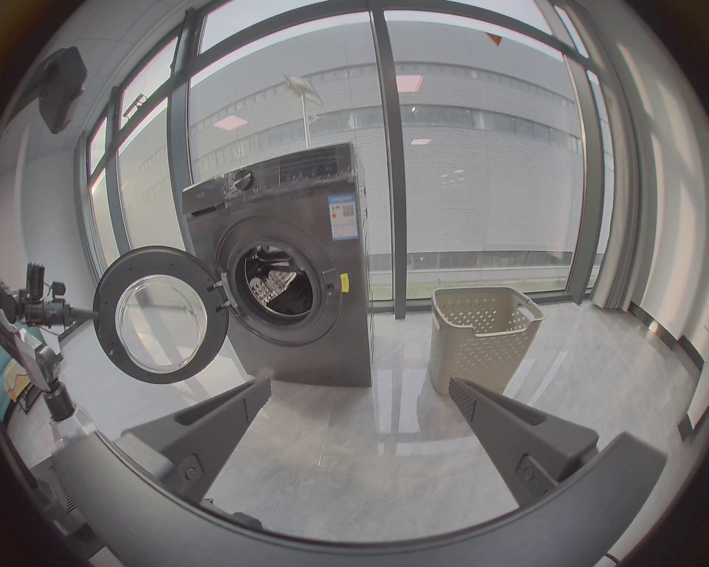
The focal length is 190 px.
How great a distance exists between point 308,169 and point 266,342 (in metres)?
0.607

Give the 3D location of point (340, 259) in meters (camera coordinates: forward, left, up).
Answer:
(0.507, 0.038, 0.064)

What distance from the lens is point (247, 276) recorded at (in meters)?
0.696

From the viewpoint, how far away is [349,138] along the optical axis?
909mm

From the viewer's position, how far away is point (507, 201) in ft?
2.944

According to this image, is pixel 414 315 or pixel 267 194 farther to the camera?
pixel 414 315

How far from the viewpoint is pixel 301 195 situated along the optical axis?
44.5 cm

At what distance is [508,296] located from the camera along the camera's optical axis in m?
0.670

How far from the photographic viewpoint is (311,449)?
503mm

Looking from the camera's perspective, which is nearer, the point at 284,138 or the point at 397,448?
the point at 397,448

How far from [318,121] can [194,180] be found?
3.379ft

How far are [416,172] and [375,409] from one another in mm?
1112

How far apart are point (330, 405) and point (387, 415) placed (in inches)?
8.69

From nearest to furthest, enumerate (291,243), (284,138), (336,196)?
(336,196), (291,243), (284,138)

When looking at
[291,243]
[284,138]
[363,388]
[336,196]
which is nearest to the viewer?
[336,196]

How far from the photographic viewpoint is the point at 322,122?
2.874 feet

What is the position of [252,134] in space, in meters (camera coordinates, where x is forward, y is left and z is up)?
(0.922, 0.642, 0.929)

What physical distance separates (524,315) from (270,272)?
97.9 cm

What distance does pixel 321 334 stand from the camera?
0.625 metres

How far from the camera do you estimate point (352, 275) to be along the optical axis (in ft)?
1.714

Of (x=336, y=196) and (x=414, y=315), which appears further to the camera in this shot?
(x=414, y=315)

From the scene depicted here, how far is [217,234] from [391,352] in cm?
87.6

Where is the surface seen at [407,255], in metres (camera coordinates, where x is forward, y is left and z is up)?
(1.113, -0.308, 0.163)
